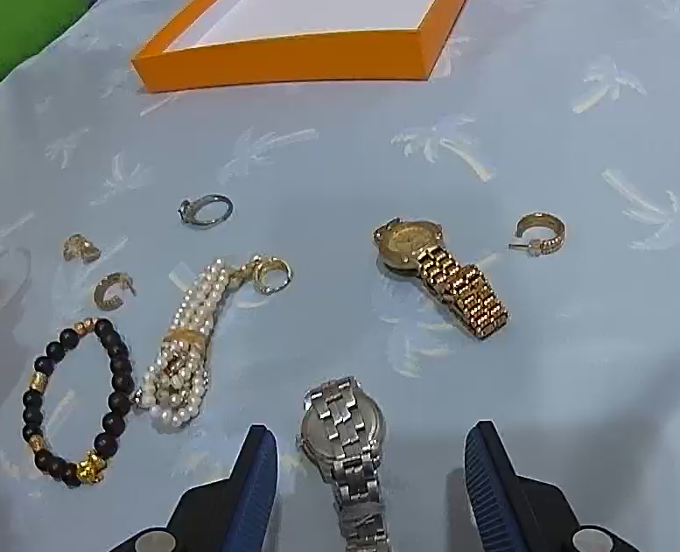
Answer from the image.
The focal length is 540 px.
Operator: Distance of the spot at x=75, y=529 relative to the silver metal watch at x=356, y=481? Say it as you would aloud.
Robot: Ninety-eight millimetres
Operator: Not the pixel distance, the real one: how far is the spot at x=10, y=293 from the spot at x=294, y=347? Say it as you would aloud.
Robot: One hundred seventy-one millimetres
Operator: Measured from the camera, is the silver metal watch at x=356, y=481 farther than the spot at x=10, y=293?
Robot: Nope
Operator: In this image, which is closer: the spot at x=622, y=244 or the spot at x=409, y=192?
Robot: The spot at x=622, y=244
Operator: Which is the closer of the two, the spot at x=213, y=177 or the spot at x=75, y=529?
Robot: The spot at x=75, y=529
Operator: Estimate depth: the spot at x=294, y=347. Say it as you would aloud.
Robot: One hundred seventy-eight millimetres
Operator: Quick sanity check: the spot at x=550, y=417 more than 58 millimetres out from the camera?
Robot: Yep
